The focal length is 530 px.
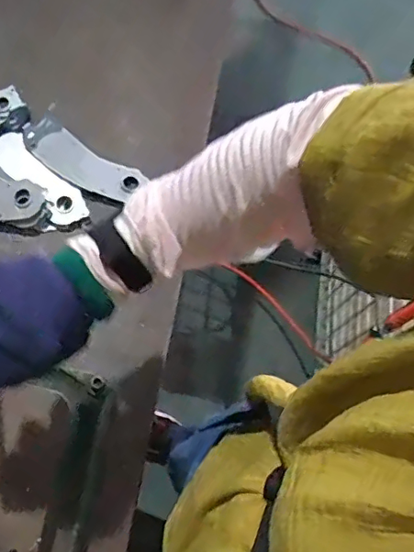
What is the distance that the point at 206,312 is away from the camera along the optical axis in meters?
1.407

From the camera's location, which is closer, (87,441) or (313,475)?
(313,475)

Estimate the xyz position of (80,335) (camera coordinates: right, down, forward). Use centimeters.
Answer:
(-10.4, 4.8, 41.6)

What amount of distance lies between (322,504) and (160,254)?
8.37 inches

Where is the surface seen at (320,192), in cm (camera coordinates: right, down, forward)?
(6.5, -4.9, 35.7)

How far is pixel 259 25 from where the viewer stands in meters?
1.731

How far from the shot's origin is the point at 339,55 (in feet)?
5.705

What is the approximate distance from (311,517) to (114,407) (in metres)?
0.386

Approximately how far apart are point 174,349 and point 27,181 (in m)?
0.785

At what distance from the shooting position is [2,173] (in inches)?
27.34

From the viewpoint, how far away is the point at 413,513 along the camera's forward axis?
0.730 ft

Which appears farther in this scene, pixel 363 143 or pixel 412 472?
pixel 363 143

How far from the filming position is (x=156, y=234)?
404 millimetres

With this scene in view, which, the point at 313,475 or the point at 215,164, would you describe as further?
the point at 215,164

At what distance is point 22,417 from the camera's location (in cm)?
54.6

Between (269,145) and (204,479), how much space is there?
288 millimetres

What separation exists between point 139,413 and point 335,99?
1.330 ft

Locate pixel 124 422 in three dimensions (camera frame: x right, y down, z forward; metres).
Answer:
(-0.101, 0.175, 0.612)

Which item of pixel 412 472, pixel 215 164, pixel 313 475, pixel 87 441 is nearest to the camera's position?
pixel 412 472

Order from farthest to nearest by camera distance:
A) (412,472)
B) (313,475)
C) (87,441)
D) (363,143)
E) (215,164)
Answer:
(87,441)
(215,164)
(363,143)
(313,475)
(412,472)

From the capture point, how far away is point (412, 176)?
29.9cm

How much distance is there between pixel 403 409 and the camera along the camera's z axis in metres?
0.260

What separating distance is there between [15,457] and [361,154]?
44.0 cm
